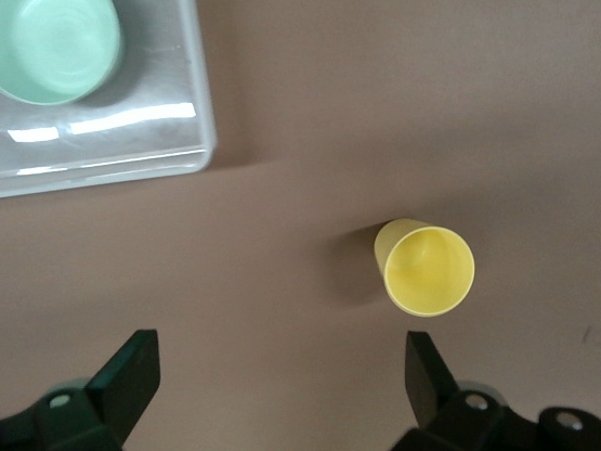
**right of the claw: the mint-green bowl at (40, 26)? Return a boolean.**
false

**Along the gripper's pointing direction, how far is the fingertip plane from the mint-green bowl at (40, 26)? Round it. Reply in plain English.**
The approach-axis offset between the TCP and the mint-green bowl at (40, 26) is 0.23m.

